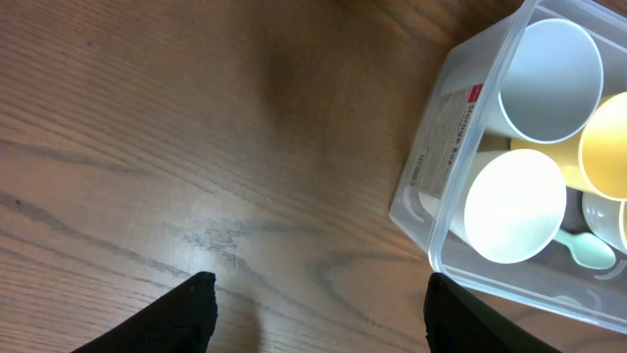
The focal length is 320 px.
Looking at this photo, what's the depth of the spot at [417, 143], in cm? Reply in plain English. The depth is 27.3 centimetres.
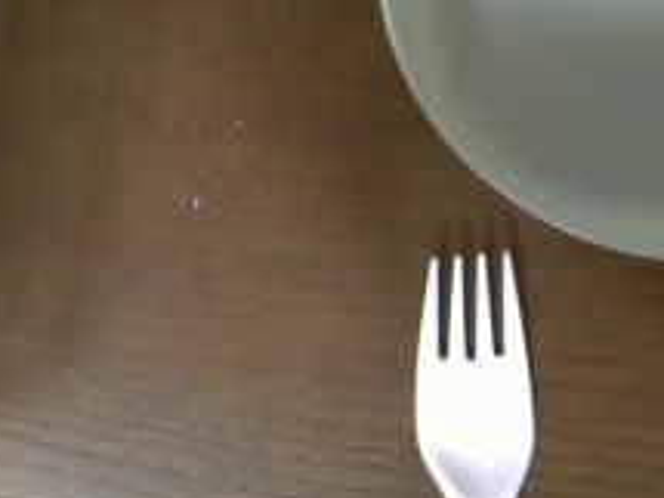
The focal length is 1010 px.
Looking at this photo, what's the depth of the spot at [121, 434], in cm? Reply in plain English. The depth is 23.7 centimetres.
